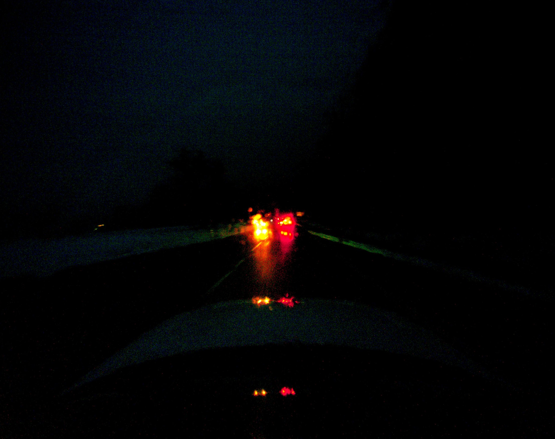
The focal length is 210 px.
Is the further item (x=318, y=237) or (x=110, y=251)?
(x=318, y=237)

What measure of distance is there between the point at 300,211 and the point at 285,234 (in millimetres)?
40355

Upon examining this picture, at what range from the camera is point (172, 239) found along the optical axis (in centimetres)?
1750

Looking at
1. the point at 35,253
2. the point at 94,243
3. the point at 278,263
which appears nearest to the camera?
the point at 278,263

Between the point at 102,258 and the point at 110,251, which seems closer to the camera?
the point at 102,258

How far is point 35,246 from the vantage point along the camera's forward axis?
15.5 m

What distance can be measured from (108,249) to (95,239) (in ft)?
32.6

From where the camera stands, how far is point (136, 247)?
44.9 feet

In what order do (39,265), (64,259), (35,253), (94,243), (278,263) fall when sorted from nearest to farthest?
1. (278,263)
2. (39,265)
3. (64,259)
4. (35,253)
5. (94,243)

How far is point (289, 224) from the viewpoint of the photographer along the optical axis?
1307 inches

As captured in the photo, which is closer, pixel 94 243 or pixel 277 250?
pixel 277 250

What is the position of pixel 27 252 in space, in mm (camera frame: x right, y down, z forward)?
(-15117, 1988, 12356)

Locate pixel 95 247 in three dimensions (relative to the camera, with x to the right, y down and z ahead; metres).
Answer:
(-11.65, 1.82, 13.01)

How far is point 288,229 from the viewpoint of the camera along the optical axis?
33.2 meters

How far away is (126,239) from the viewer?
698 inches

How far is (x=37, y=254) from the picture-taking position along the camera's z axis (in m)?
11.1

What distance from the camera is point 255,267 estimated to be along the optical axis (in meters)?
6.78

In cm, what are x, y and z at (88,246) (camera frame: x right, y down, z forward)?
(-1315, 188, 1413)

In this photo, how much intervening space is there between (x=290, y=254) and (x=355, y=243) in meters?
4.62

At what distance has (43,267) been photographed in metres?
8.66

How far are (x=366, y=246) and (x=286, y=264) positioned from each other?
535 centimetres

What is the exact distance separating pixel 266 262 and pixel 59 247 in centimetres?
1668

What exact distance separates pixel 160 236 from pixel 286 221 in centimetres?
1936
